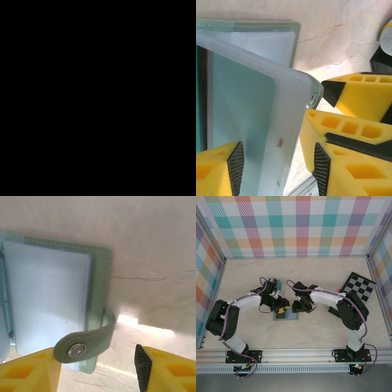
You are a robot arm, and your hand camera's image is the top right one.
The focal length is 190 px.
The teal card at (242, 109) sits 28 mm from the gripper's fingertips.
